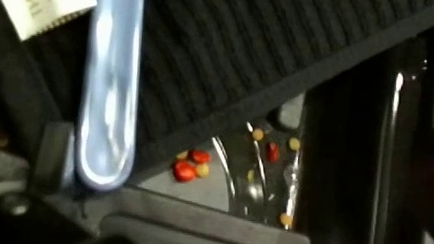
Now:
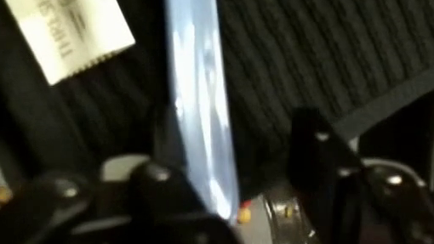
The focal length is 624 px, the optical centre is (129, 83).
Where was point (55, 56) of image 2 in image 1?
[26, 15]
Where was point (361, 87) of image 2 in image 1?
[305, 50]
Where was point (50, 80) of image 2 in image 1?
[21, 36]
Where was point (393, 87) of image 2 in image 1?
[335, 53]
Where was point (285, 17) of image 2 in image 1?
out of view
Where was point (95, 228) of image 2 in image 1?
on the gripper
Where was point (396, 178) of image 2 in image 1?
on the gripper
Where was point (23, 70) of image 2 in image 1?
out of view
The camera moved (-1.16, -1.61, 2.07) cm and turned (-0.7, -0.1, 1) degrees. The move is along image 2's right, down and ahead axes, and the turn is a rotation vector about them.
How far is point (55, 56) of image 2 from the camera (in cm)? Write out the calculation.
Match in image 1: (26, 15)
Lens distortion: small
Without the rotation = (26, 15) rotated by (0.7, 0.1, -1) degrees = (26, 9)
Shift in y = 9 - 56 = -47 px
Pixels from centre = 9 - 83 = -74 px
Depth = (focal length × move down - pixels from centre × move ahead) / shift = (624 × (-1.61) - (-74) × 2.07) / (-47) = (-1004.64 - (-153.18)) / (-47) = -851.46 / (-47) = 18.1 cm
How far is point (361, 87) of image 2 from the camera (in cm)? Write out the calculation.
Match in image 1: (305, 50)
Lens distortion: small
Without the rotation = (305, 50) rotated by (0.7, 0.1, -1) degrees = (306, 39)
Shift in x = 306 - 361 = -55 px
Pixels from centre = 306 - 129 = 177 px
Depth = (focal length × move right - pixels from centre × move ahead) / shift = (624 × (-1.16) - 177 × 2.07) / (-55) = (-723.84 - 366.39) / (-55) = -1090.23 / (-55) = 19.8 cm
